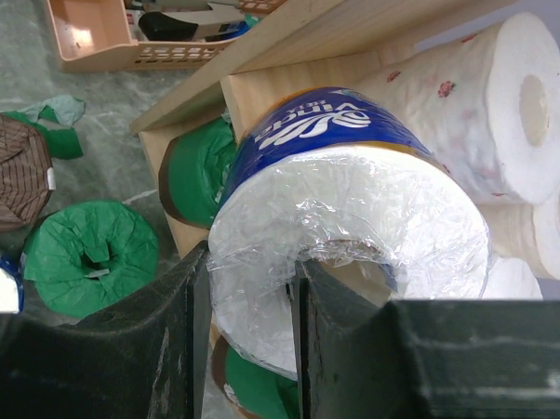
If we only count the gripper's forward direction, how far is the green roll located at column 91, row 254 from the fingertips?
9.7 cm
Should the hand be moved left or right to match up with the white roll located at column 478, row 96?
right
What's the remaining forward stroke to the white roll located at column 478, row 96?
8.0 cm
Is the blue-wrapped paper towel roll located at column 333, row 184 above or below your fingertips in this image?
above
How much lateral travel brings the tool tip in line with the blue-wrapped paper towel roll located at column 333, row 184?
right 2.4 cm
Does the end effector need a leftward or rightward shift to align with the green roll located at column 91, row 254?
left
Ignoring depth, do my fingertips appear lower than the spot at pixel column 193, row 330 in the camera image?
no
